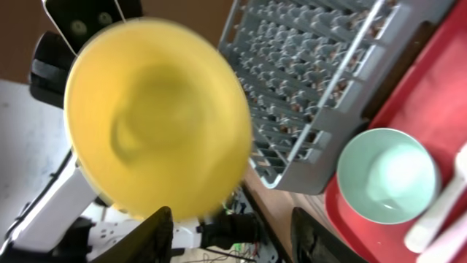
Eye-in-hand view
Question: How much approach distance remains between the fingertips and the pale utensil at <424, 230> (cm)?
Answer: 13.4 centimeters

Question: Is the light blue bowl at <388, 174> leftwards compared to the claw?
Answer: No

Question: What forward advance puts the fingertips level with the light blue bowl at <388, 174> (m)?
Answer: 0.204 meters

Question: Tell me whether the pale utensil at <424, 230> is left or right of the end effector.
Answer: Right

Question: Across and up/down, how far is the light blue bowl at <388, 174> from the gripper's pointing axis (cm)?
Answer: Right 21.9 centimeters; down 12.0 centimeters

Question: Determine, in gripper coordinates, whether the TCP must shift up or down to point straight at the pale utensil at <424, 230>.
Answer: Down

